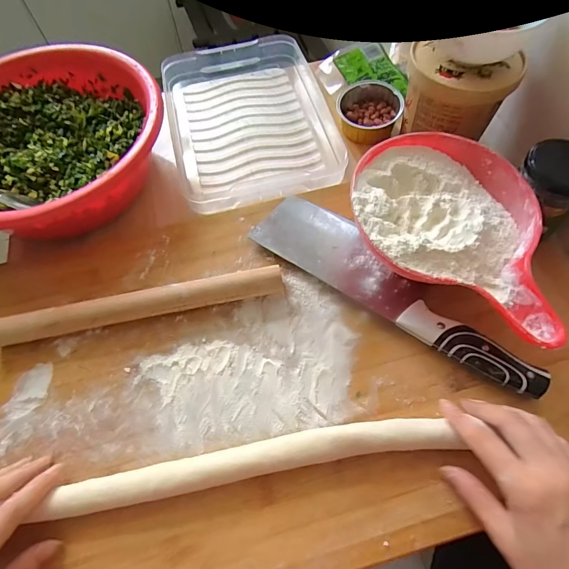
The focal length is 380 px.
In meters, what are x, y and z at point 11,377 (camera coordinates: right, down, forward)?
(-0.250, 0.085, 0.349)

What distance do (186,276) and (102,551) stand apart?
9.30 inches

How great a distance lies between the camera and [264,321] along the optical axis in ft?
1.188

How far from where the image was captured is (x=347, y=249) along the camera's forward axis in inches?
15.35

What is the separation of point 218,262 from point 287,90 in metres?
0.312

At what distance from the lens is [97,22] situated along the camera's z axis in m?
1.262

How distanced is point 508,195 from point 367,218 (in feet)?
0.509

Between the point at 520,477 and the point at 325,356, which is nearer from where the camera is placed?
the point at 520,477

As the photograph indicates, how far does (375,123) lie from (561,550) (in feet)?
1.467

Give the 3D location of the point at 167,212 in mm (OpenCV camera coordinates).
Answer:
(-138, -85, 450)

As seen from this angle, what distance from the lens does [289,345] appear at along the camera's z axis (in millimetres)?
350

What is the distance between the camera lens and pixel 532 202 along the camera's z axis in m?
0.349

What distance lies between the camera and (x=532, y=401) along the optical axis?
31.8cm

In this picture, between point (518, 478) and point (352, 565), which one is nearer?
point (518, 478)

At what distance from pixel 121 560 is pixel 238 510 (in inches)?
3.62

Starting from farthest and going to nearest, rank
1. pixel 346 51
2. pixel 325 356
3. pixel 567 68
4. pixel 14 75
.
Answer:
pixel 346 51
pixel 14 75
pixel 567 68
pixel 325 356

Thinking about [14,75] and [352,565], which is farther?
[14,75]

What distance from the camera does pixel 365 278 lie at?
1.213 ft

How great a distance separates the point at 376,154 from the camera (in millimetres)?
374

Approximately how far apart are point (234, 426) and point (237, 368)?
4.9 cm

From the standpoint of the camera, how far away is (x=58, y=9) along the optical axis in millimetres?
1227

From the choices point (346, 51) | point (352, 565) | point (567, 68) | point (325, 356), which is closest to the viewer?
point (352, 565)

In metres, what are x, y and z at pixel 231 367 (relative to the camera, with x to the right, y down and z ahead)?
(-0.048, 0.074, 0.341)
